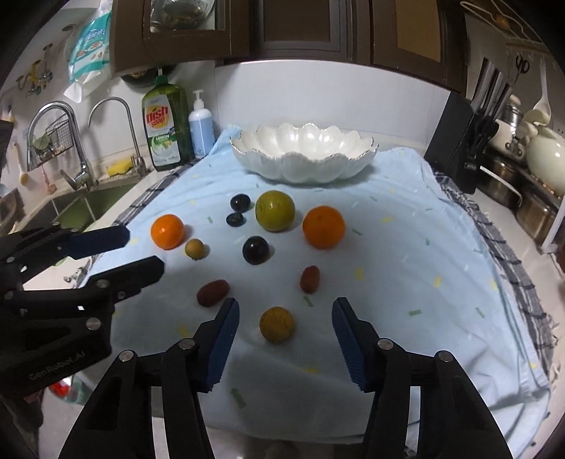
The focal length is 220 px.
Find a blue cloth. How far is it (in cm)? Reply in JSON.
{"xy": [406, 254], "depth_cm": 22.3}
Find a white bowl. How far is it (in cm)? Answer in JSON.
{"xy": [304, 159], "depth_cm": 28.2}
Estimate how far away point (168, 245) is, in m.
0.230
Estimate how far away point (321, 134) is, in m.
0.479
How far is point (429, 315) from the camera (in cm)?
16.2
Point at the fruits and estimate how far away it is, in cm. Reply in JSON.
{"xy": [275, 211], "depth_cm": 23.9}
